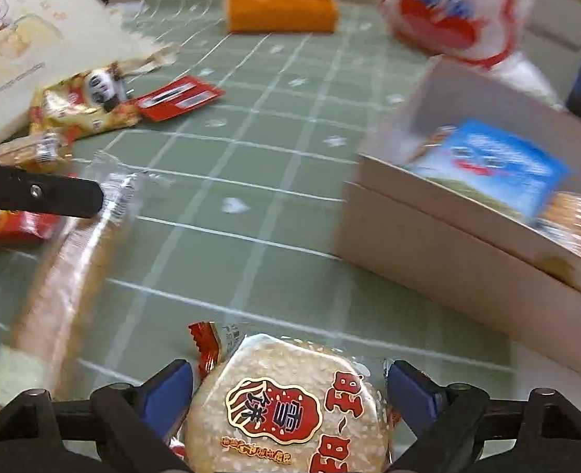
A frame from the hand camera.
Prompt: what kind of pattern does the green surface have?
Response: it has a grid of pale lines with little light marks here and there.

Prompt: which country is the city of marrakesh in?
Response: marrakesh is in morocco.

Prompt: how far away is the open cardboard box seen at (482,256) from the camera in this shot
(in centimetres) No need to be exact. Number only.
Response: 16

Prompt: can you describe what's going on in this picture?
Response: a bunch of wrapped snacks are spread over a green surface with pale lines, and there's a box with more packets in it on the right. dark gripper parts poke in at the bottom, right by a round cracker in a clear and red wrapper.

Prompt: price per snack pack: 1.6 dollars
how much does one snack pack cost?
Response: 1.6 dollars

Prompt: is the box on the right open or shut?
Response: it's open at the top, so you can see packets inside.

